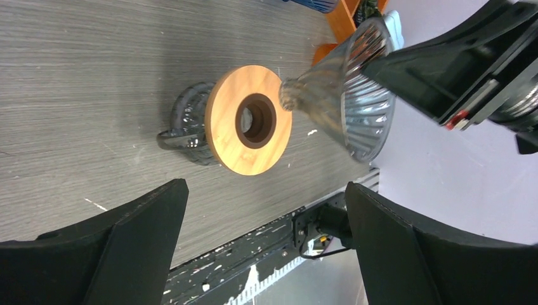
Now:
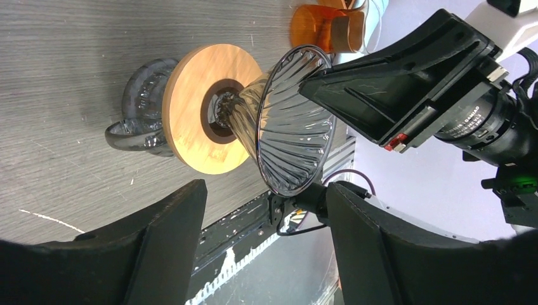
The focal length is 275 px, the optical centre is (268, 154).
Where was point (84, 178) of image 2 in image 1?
[134, 177]
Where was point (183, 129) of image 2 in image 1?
[221, 131]
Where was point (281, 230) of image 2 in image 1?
[304, 254]
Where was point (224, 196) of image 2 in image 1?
[251, 212]
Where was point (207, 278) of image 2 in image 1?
[232, 293]
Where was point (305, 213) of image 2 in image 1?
[329, 239]
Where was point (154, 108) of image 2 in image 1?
[196, 120]
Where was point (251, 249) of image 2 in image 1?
[275, 269]
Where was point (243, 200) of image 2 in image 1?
[268, 218]
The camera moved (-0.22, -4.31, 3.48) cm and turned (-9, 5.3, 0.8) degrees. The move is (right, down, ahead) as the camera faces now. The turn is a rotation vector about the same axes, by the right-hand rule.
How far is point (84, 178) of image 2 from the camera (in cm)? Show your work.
In image 1: (134, 177)
Lens distortion: small
With the camera's turn undone = (134, 177) rotated by (9, -5.3, -0.8) degrees = (101, 136)
Parallax in y = 136 - 178 = -42 px
Pixels from centre = 136 - 154 = -18 px
Depth = (focal length * move down - pixels from centre * move ahead) / parallax = (275 * (-4.31) - (-18) * 3.48) / (-42) = (-1185.25 - (-62.64)) / (-42) = -1122.61 / (-42) = 26.7 cm
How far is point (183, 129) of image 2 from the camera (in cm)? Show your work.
In image 1: (221, 131)
Lens distortion: small
With the camera's turn undone = (221, 131) rotated by (9, -5.3, -0.8) degrees = (192, 86)
Parallax in y = 86 - 129 = -43 px
Pixels from centre = 86 - 154 = -68 px
Depth = (focal length * move down - pixels from centre * move ahead) / parallax = (275 * (-4.31) - (-68) * 3.48) / (-43) = (-1185.25 - (-236.64)) / (-43) = -948.61 / (-43) = 22.1 cm
